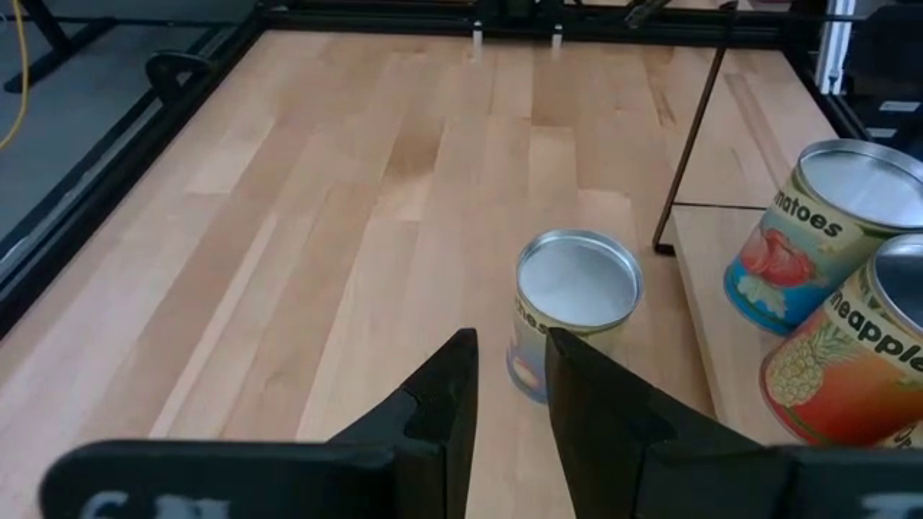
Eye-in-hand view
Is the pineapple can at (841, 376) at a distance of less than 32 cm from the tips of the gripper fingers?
yes
